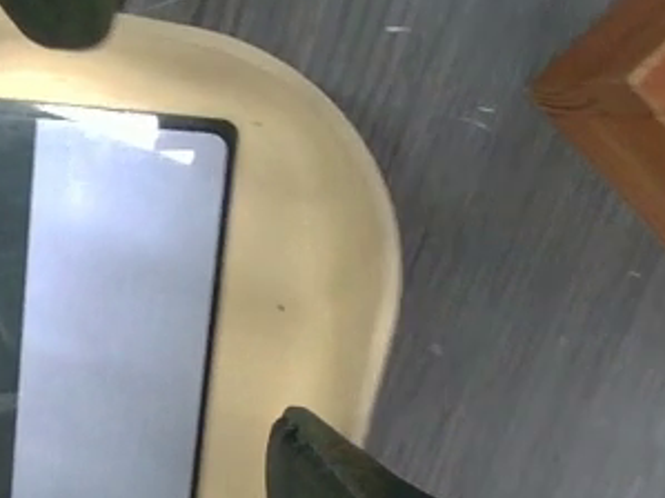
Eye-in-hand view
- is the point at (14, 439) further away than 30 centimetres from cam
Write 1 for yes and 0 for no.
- 0
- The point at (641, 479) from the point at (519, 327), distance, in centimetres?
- 4 centimetres.
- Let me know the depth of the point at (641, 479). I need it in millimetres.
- 203 millimetres.
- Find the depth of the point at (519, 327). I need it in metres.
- 0.20 metres.
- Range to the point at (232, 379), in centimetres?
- 19 centimetres.
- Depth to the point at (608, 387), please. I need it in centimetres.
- 20 centimetres.
